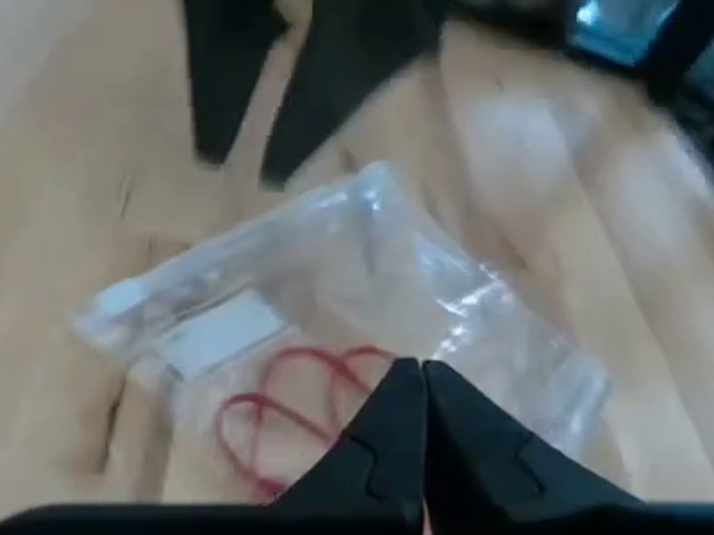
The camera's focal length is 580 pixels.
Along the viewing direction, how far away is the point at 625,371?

roughly 26.6 centimeters

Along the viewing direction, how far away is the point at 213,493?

roughly 16.5 centimeters

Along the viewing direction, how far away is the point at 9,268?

roughly 19.2 centimeters

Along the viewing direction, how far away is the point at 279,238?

roughly 24.6 centimeters

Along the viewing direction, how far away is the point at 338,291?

roughly 23.7 centimeters

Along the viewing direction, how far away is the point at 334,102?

roughly 19.5 centimeters

